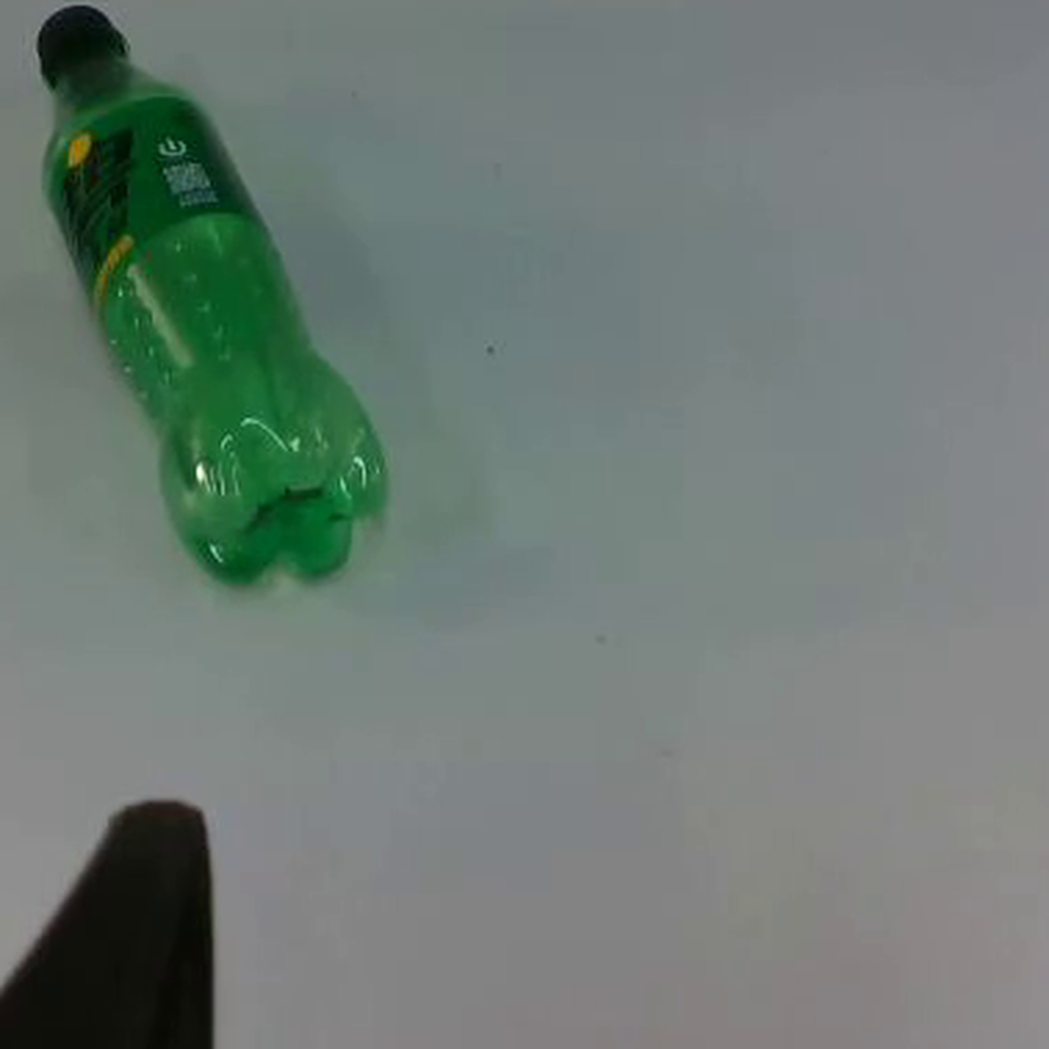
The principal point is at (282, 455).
Using the camera axes x right, y up, z backward, what are the x, y, z coordinates of the bottle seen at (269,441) in meters?
(-0.003, 0.004, -0.449)
